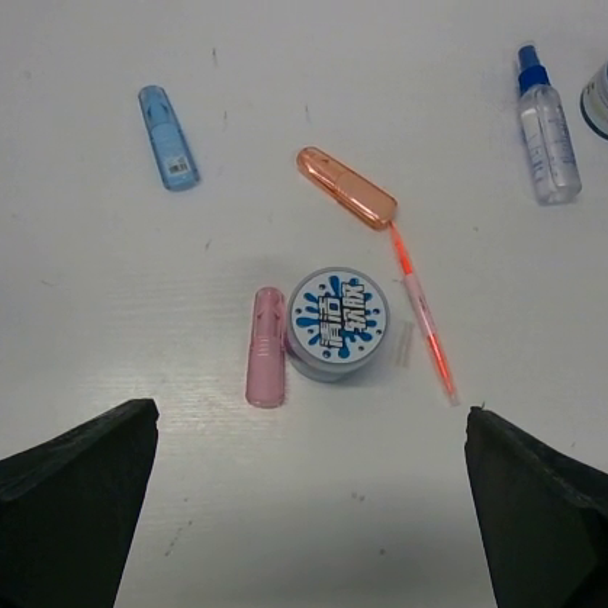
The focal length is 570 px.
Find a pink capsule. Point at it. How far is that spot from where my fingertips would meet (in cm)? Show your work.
Where the fingertips would meet: pixel (307, 417), depth ≈ 14.9 cm
Pink capsule: pixel (266, 344), depth ≈ 39.5 cm
Ahead = object depth - fingertip depth = 39.5 - 14.9 = 24.6 cm
Right of the fingertips ≈ -3.9 cm
Down from the fingertips ≈ -2.3 cm
Straight-line distance = sqrt(ahead^2 + right^2 + down^2) = sqrt(24.6^2 + (-3.9)^2 + (-2.3)^2) = 25.0 cm
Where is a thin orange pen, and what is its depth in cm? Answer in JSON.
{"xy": [425, 311], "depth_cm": 42.1}
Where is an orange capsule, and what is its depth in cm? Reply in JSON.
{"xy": [346, 186], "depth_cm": 42.1}
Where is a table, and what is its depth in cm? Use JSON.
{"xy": [41, 290], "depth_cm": 39.7}
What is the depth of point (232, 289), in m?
0.412
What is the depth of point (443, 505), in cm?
40.1
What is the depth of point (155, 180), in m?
0.420
